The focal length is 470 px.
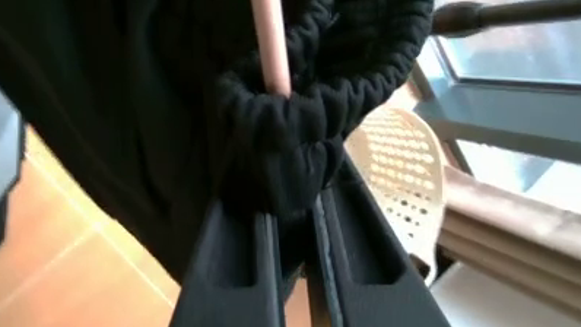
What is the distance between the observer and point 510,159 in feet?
4.903

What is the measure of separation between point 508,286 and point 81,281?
1.141 m

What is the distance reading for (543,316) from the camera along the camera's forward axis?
4.105 feet

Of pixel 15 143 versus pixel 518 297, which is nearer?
pixel 15 143

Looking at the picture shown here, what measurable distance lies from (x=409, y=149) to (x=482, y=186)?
0.235 meters

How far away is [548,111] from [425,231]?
0.394 meters

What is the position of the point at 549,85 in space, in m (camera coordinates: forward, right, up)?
(1.214, 0.635, 0.193)

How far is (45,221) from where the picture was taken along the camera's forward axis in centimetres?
102.9

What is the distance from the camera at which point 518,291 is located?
1.336 metres

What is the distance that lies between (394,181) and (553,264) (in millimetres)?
401

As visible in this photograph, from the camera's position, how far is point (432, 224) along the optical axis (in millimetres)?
1176

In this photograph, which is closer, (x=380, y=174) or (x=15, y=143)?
(x=15, y=143)

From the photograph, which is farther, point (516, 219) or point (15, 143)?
point (516, 219)

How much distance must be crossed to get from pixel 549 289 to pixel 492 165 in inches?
18.16

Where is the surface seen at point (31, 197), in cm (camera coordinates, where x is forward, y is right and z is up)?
(100.6, -58.2, -7.7)

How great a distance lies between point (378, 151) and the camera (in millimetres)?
1307

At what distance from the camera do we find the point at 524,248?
1191mm

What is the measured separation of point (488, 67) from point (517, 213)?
1.388ft

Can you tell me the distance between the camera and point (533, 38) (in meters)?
1.185

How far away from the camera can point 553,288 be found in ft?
3.790

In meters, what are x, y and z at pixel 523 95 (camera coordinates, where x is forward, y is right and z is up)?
(1.237, 0.583, 0.172)
